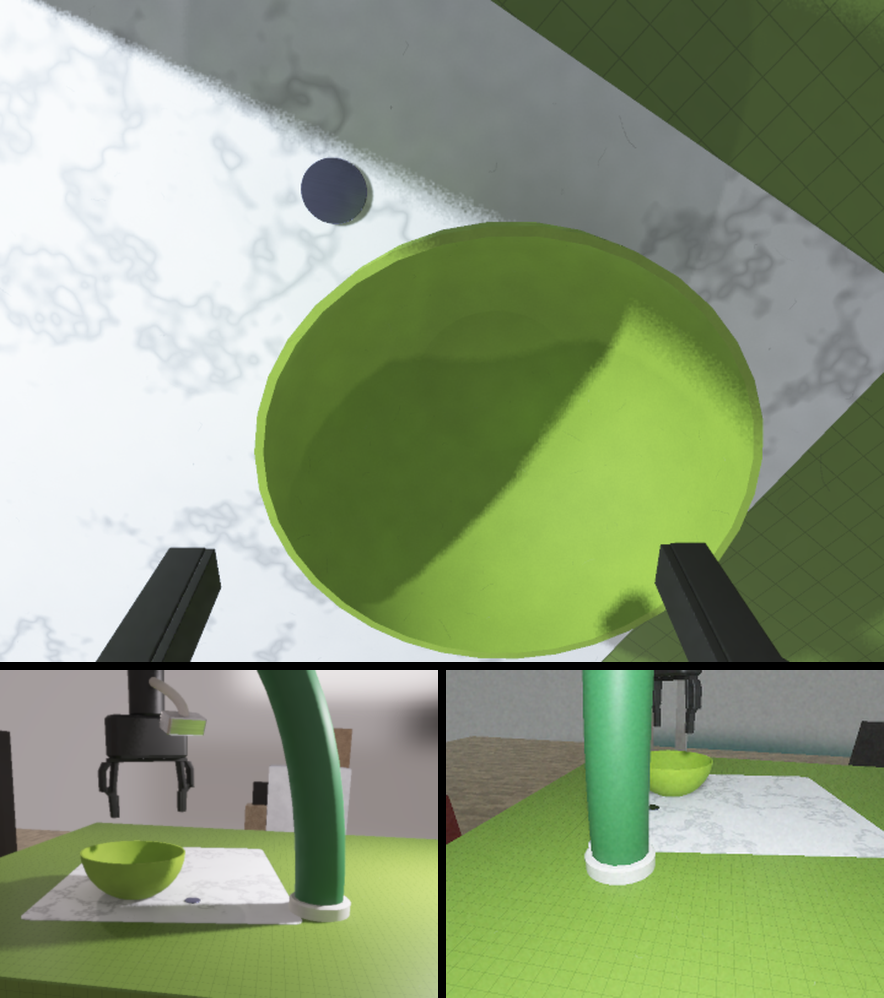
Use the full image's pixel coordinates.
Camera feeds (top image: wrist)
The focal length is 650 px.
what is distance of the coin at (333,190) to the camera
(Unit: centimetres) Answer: approx. 25.0 cm
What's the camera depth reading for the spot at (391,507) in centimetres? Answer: approx. 27.6 cm
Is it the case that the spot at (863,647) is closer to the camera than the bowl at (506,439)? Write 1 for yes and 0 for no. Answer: 0
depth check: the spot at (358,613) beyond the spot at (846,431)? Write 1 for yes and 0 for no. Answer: 0
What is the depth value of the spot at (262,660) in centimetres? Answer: approx. 34.6 cm
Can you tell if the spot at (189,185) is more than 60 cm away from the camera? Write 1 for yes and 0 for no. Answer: 0
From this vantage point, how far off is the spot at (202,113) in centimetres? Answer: approx. 24.2 cm
